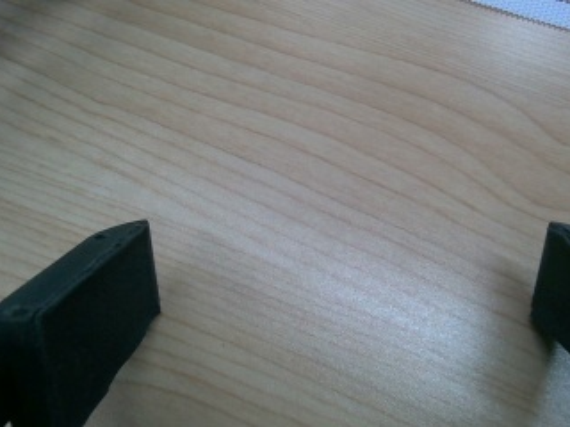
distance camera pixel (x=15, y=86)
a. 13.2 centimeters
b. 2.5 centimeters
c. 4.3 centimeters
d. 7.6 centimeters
a.
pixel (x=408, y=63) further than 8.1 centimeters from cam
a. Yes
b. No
a.
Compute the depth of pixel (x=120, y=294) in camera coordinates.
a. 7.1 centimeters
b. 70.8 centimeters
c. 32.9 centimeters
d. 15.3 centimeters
a.
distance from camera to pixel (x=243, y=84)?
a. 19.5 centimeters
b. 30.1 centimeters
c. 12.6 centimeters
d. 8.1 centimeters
c.
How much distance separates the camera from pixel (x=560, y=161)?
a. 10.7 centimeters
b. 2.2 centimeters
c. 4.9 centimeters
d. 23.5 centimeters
a.
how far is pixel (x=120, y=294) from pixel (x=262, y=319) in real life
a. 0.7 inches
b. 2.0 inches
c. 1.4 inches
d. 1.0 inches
c.
